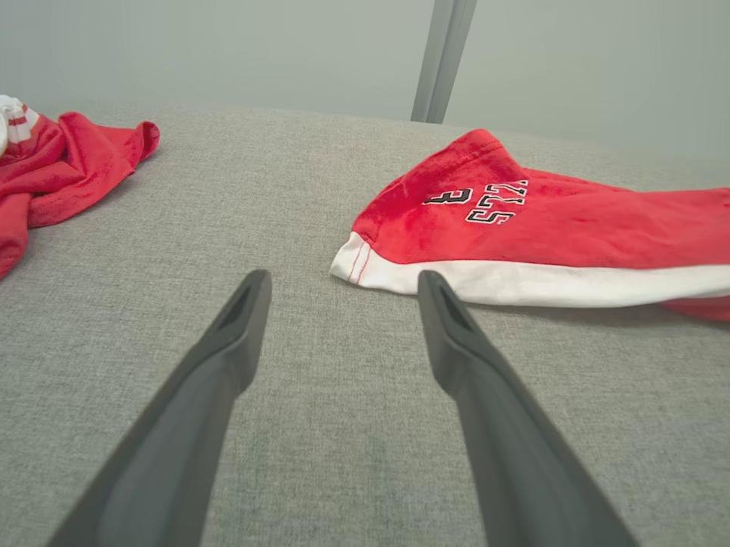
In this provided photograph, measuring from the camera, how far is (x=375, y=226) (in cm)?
21.9

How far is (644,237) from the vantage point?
0.208 meters

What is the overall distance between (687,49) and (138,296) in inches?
37.67

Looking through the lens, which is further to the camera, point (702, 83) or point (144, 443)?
point (702, 83)

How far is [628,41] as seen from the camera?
26.10 inches

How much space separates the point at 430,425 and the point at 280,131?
0.285 m

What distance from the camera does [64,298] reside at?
0.565 ft

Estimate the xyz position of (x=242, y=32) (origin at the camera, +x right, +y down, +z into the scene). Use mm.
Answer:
(-209, -415, 600)

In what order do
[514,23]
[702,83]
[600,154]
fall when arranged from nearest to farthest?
[600,154] → [514,23] → [702,83]

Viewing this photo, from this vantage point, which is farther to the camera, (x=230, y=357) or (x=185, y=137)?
(x=185, y=137)

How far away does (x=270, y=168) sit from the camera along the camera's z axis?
0.916ft

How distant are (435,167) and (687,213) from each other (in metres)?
0.153

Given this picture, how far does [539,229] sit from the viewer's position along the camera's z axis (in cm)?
20.6

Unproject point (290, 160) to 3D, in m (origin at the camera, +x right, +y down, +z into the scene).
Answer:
(-0.060, -0.091, 0.292)

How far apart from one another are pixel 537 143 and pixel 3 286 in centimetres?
45.8

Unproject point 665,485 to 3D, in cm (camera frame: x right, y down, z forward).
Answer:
(12.4, 8.8, 16.0)

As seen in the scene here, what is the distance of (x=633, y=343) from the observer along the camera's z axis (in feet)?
0.672

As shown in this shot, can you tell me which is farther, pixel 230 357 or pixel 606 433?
pixel 606 433

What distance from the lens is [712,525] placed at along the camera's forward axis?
0.153m

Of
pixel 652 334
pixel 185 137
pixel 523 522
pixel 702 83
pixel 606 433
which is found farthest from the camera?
pixel 702 83

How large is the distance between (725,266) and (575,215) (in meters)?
0.079

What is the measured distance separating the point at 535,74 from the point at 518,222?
635 millimetres

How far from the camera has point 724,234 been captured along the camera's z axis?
20.3cm
